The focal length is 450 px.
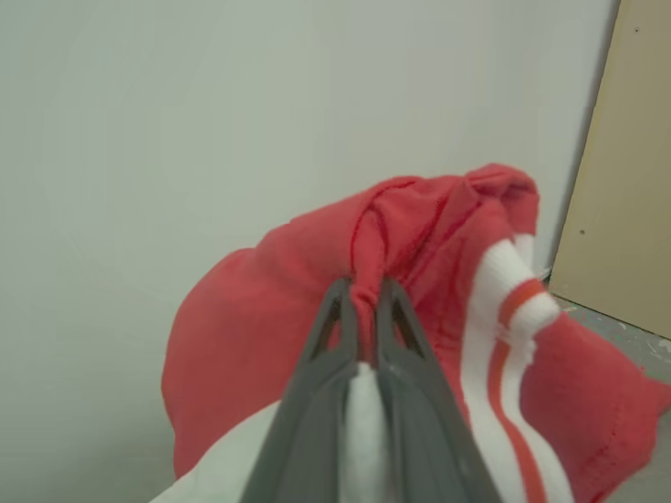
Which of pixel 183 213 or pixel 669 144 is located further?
pixel 669 144

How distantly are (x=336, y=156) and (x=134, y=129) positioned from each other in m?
0.273

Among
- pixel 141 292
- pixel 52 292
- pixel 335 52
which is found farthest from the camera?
pixel 335 52

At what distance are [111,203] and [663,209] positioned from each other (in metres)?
1.055

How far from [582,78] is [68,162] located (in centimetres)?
103.7

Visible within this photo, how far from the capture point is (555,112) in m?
0.973

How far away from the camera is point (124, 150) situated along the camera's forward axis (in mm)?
424

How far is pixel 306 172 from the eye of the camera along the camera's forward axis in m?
0.590

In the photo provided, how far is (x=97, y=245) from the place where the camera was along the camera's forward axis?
426 mm

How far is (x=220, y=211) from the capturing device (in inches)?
20.21

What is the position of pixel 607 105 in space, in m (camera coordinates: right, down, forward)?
(0.578, -0.312, 0.925)

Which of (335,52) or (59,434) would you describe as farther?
(335,52)

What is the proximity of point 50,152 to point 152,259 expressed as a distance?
13.8cm

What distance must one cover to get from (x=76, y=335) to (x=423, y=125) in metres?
0.574

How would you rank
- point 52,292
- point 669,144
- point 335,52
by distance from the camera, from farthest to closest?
point 669,144, point 335,52, point 52,292

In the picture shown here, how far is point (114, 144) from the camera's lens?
0.416 m

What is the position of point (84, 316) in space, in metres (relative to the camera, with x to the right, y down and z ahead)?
(-0.248, 0.064, 0.434)

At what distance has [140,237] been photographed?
455 mm

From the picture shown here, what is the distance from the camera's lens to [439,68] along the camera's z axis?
70.9cm

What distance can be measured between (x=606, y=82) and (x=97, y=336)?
3.415ft

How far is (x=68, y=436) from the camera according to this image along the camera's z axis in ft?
1.478

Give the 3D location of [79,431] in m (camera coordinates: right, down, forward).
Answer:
(-0.273, 0.192, 0.459)

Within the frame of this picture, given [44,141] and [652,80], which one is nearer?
[44,141]
